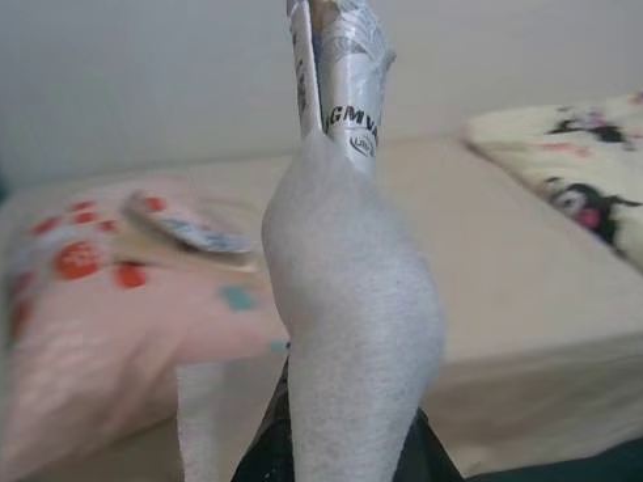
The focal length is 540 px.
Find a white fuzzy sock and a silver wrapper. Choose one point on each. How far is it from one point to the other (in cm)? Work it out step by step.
White fuzzy sock: pixel (354, 288), depth ≈ 6.8 cm
Silver wrapper: pixel (356, 55), depth ≈ 11.4 cm
Difference across the image ≈ 5.2 cm
Depth difference = 11.4 − 6.8 = 4.6 cm
Distance = √(difference across the image² + depth difference²) = √(5.2² + 4.6²) = 6.9 cm
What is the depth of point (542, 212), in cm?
105.6
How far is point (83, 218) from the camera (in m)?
0.856
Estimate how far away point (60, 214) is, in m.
0.904
